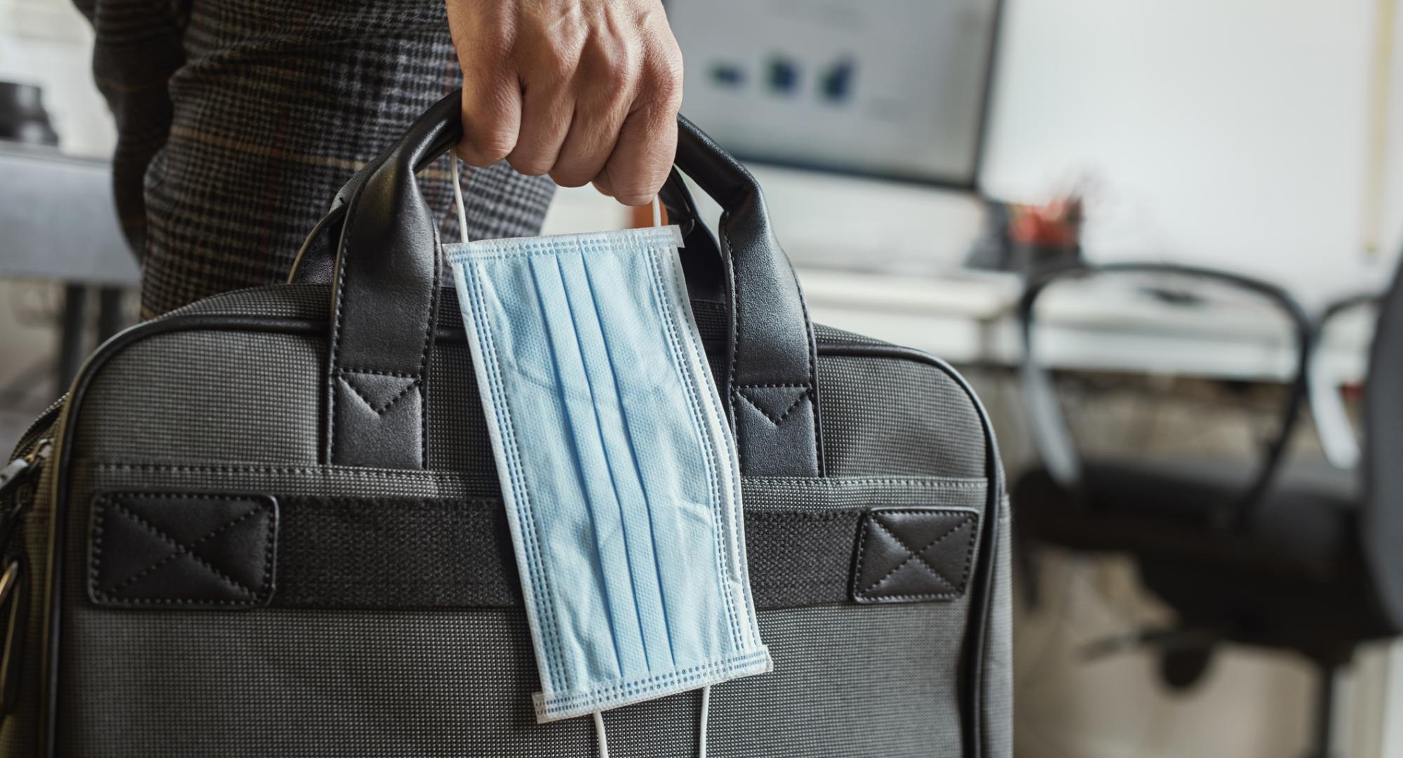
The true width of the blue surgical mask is 0.09 m.
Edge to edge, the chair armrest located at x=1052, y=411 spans 0.26 m.
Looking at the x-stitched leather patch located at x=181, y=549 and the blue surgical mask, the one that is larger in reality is the blue surgical mask.
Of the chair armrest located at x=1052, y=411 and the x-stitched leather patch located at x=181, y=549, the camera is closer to the x-stitched leather patch.
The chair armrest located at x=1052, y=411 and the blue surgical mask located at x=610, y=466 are 0.81 m apart.
